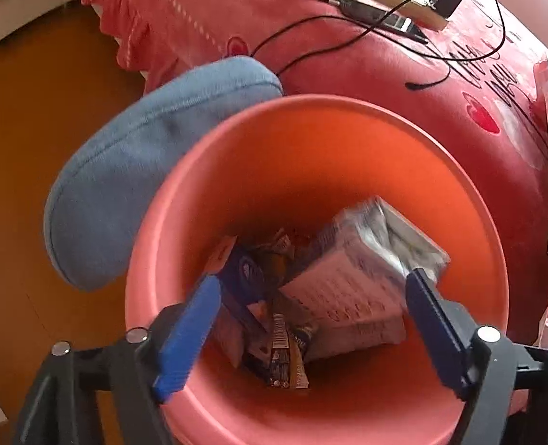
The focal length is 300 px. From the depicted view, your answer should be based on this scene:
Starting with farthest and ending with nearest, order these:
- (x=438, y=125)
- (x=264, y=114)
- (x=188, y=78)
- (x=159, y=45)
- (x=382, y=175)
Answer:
(x=159, y=45)
(x=438, y=125)
(x=382, y=175)
(x=188, y=78)
(x=264, y=114)

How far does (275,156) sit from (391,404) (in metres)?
0.19

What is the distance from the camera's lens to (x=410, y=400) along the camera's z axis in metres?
0.15

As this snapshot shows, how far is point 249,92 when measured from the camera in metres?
0.22

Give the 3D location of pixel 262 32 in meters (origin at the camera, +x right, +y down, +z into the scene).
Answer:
(-0.019, -0.220, 0.292)

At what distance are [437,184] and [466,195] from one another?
24 millimetres

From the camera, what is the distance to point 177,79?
190 millimetres

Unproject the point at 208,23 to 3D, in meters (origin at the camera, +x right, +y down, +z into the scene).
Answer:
(-0.099, -0.268, 0.329)

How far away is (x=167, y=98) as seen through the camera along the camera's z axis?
18.3 cm

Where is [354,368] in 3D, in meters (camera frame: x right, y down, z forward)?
(0.069, 0.135, 0.239)

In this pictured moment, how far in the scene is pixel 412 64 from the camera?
258mm

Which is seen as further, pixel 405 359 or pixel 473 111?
pixel 473 111

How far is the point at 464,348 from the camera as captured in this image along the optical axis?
0.06 metres

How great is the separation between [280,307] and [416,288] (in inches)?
6.41

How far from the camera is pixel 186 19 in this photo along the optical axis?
35.1 cm

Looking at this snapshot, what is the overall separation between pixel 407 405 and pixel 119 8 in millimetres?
832

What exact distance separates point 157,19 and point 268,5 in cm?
25.0

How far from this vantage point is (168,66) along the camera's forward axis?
447 mm

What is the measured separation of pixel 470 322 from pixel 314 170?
0.549ft

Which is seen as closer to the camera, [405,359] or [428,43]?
[405,359]

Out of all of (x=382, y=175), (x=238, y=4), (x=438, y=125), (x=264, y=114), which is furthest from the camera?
(x=238, y=4)

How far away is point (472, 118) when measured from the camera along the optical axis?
0.23 meters

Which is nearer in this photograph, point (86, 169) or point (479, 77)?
point (86, 169)
